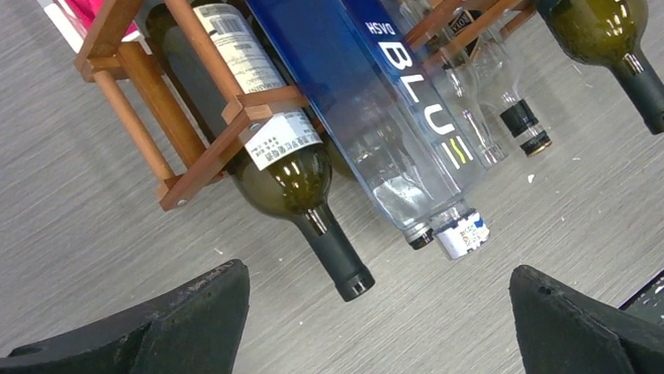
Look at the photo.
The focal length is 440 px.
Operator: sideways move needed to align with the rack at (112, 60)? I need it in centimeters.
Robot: left: 20.3 centimeters
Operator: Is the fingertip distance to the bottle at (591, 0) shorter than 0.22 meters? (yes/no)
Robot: no
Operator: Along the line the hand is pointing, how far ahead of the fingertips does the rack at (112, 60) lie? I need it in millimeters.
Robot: 217 millimeters
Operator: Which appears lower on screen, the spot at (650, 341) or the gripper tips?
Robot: the spot at (650, 341)
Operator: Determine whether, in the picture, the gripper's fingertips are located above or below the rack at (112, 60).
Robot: below
